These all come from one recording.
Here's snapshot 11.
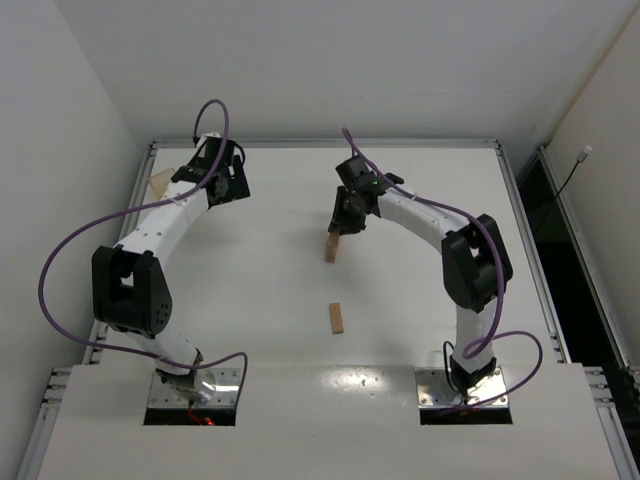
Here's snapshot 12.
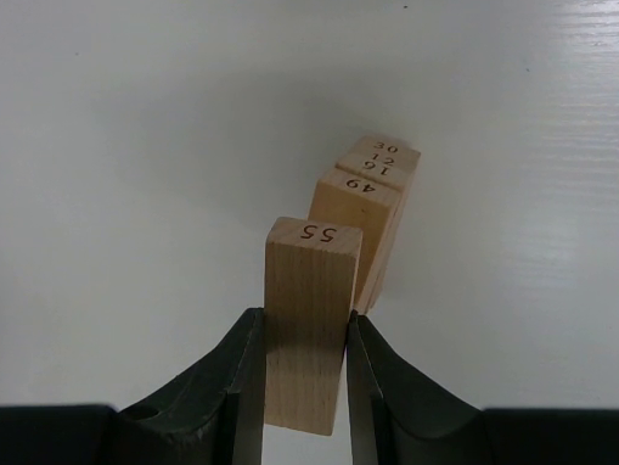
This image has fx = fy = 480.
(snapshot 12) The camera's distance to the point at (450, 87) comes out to 7 inches.
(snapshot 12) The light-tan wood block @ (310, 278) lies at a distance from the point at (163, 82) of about 6 inches.
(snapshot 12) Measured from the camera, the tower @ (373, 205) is 6 inches away.
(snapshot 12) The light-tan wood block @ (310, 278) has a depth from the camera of 5 inches.
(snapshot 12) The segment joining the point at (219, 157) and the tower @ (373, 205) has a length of 5 inches.
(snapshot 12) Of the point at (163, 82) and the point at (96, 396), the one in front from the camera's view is the point at (163, 82).
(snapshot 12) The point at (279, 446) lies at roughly 13 inches from the camera.
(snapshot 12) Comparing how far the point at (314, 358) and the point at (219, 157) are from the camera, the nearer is the point at (314, 358).
